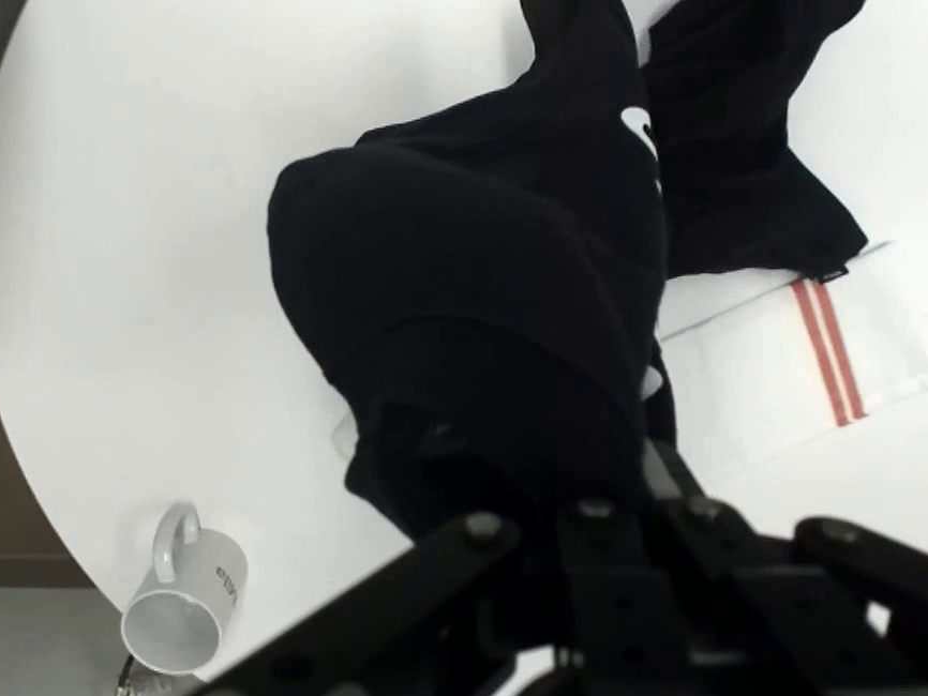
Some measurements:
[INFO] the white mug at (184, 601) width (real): 3.1 in
